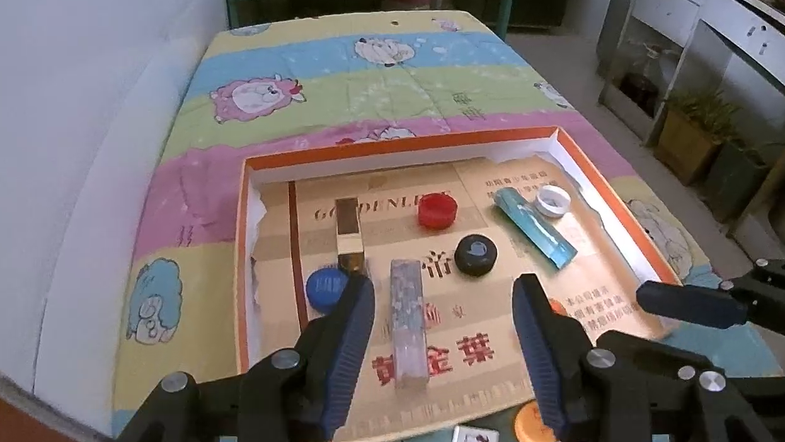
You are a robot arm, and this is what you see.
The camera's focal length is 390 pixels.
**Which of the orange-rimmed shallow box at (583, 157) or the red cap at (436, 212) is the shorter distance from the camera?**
The red cap.

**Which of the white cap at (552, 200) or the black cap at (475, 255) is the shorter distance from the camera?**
The black cap.

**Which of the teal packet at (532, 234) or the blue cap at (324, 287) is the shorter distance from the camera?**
The blue cap.

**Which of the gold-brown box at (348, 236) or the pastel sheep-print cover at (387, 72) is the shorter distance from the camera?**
The gold-brown box.

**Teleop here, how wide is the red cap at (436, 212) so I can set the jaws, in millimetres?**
Just about 31 millimetres.

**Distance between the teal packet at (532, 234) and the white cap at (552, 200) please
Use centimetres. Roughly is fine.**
About 5 centimetres apart.

